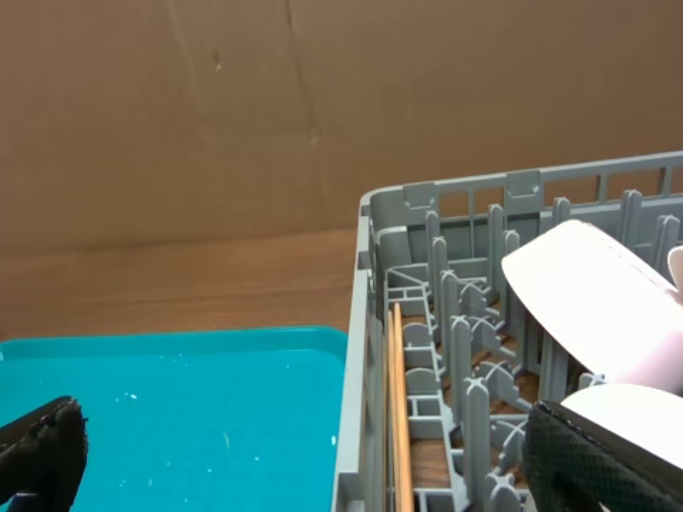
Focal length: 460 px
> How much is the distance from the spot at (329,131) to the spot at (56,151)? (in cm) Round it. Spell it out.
Forty-one centimetres
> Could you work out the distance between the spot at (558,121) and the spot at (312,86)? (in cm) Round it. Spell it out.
Twenty-nine centimetres
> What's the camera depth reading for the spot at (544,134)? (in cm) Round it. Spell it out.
Fifty-six centimetres
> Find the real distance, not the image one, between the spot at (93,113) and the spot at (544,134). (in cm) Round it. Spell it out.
Fifty-eight centimetres
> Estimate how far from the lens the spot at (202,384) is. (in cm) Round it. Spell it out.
Thirty-eight centimetres
